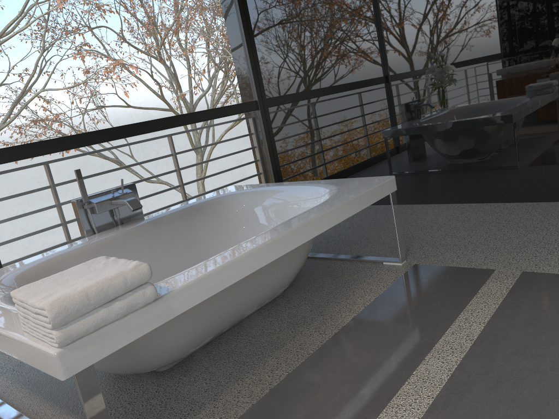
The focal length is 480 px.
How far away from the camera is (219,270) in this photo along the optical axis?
5.57ft

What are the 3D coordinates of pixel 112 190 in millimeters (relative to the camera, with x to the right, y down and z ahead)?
(-996, -87, 2891)

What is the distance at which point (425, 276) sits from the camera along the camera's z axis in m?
2.51

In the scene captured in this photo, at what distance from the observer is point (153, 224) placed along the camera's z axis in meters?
2.84

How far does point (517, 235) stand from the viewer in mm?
2820

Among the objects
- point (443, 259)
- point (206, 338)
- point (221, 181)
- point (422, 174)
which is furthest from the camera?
point (221, 181)

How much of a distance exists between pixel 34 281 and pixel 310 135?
9.08 feet

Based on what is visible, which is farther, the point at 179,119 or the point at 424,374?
the point at 179,119

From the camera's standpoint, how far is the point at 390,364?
1797mm

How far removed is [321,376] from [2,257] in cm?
348

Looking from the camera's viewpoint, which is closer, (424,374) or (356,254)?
(424,374)

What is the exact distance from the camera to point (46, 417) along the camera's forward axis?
192cm

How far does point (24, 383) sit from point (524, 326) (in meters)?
2.19

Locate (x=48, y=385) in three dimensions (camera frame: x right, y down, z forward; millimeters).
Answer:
(-1034, 813, 2169)

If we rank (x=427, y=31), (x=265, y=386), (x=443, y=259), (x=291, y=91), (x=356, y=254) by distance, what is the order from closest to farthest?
(x=265, y=386), (x=443, y=259), (x=356, y=254), (x=427, y=31), (x=291, y=91)

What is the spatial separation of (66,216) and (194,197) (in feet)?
8.82

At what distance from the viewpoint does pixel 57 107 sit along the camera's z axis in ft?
15.2

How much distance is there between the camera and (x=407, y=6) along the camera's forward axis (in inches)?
139

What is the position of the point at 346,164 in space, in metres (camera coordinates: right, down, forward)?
(0.59, -0.35, 4.26)

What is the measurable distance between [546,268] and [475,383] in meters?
1.01

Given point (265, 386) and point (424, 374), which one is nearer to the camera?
point (424, 374)

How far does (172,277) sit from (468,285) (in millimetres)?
1428

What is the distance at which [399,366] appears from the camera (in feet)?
5.82
